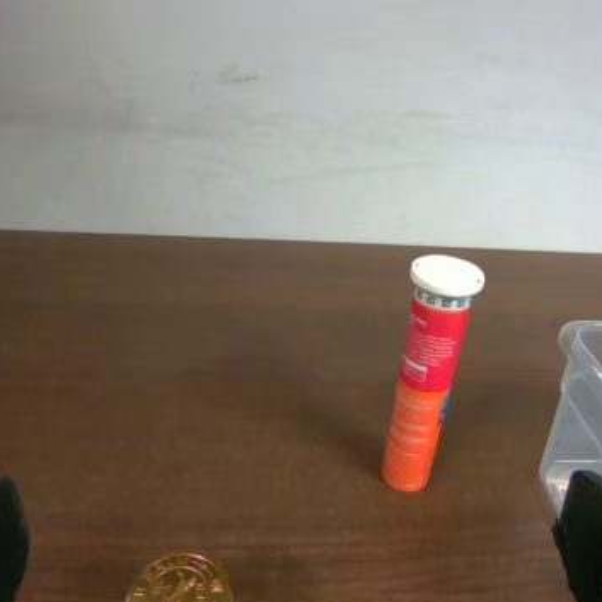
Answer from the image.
<question>How far past the fingertips, in the pointing direction, is the small gold-capped jar? (Unit: m) Answer in a sentence.</question>
<answer>The small gold-capped jar lies ahead of the gripper tips, along the gripper axis, by 0.068 meters.</answer>
<question>To line the hand up with the small gold-capped jar, how far left or right, and how far up or down? (Unit: m) Answer in a sentence.</question>
<answer>In the wrist camera view, aligning the jaws with the small gold-capped jar takes a move of 0.043 meters left and 0.113 meters down.</answer>
